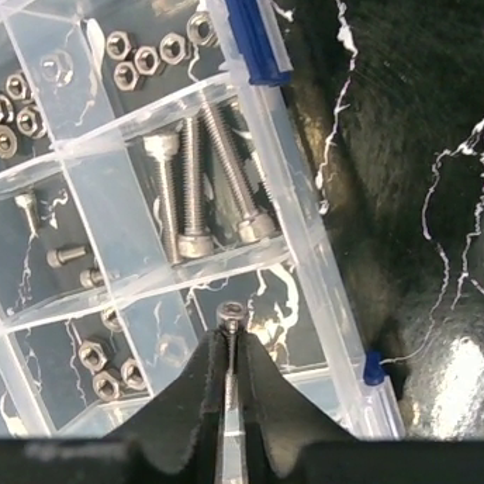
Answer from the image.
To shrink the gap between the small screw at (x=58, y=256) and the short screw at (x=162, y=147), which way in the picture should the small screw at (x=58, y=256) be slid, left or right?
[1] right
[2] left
[1]
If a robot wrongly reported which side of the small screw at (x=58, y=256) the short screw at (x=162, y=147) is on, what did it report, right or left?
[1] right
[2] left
[2]
